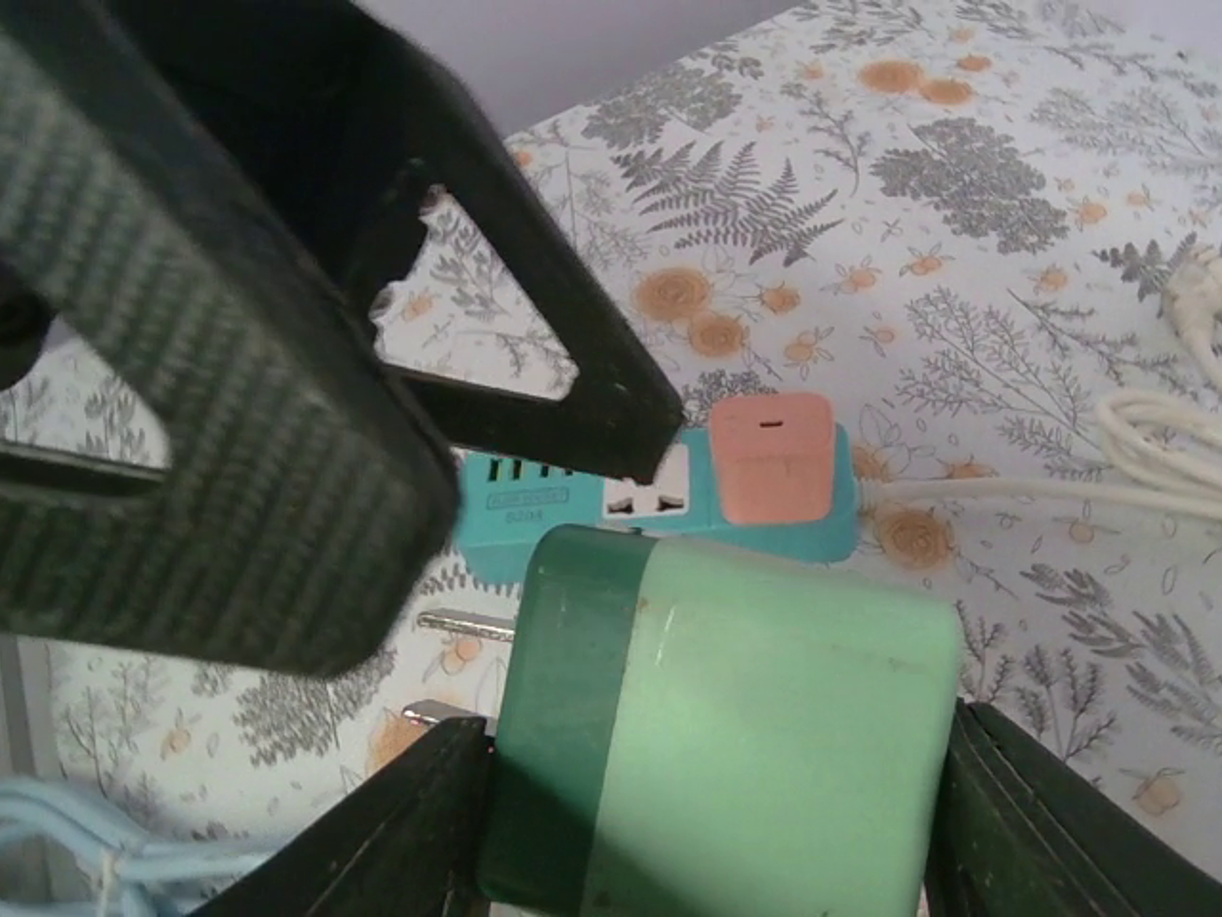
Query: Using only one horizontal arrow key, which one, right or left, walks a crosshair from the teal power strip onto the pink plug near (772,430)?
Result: Right
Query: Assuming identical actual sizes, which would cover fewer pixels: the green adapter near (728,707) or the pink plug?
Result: The pink plug
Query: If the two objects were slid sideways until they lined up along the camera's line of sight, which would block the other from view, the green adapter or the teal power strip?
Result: The green adapter
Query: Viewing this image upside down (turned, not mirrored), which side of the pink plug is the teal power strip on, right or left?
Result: Right
